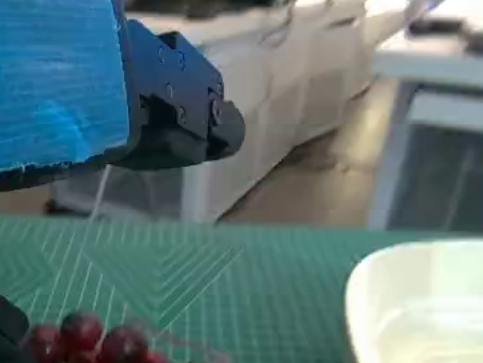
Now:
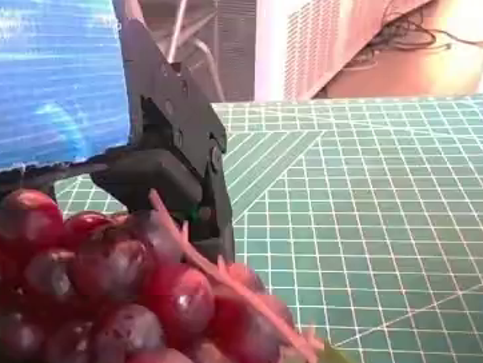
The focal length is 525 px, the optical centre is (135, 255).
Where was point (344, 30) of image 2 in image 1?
[260, 149]
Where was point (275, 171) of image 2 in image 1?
[208, 278]
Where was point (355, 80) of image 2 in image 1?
[269, 193]
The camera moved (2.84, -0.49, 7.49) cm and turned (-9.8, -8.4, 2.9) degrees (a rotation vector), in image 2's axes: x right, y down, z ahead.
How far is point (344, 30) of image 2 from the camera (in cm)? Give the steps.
In image 1: (260, 149)
Lens distortion: small
Corrected for the turn = (260, 149) rotated by (9.8, 8.4, -2.9) degrees = (346, 34)
Disparity in y = 34 - 30 = 4 px, too small to triangulate
Estimated depth: about 215.8 cm
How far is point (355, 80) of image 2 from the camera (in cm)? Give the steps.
In image 1: (269, 193)
Lens distortion: small
Corrected for the turn = (269, 193) rotated by (9.8, 8.4, -2.9) degrees = (356, 84)
Disparity in y = 84 - 80 = 4 px, too small to triangulate
Estimated depth: about 227.5 cm
